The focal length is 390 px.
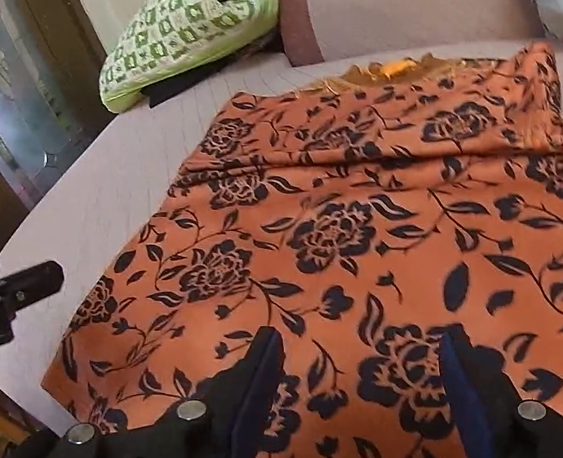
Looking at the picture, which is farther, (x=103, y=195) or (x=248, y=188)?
(x=103, y=195)

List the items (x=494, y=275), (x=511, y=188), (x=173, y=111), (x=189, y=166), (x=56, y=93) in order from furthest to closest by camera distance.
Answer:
1. (x=56, y=93)
2. (x=173, y=111)
3. (x=189, y=166)
4. (x=511, y=188)
5. (x=494, y=275)

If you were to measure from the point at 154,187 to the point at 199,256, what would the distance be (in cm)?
21.9

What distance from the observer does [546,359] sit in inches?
6.30

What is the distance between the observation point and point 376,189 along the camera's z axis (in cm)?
31.7

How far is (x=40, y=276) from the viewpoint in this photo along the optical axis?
18.6cm

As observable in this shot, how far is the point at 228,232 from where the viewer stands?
1.192ft

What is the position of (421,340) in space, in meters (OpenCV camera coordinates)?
(0.079, 0.065, 0.208)

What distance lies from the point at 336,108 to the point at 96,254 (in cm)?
35.3

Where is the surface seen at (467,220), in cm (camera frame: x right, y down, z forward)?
(13.3, -0.6, 25.8)

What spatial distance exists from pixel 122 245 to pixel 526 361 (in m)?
0.435

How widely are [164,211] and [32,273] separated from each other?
268 millimetres

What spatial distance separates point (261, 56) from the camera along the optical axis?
0.820 m

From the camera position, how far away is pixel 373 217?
0.301m

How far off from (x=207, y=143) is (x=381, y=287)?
0.330 m

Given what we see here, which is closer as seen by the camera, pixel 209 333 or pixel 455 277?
pixel 455 277

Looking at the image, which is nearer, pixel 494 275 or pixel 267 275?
pixel 494 275

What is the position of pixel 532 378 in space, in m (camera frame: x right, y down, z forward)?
(0.123, 0.077, 0.157)

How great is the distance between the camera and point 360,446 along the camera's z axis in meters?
0.179

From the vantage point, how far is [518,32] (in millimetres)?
506

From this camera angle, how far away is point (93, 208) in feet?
1.943

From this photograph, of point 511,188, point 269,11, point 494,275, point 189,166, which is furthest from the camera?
point 269,11

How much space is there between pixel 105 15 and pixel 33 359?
1354 mm
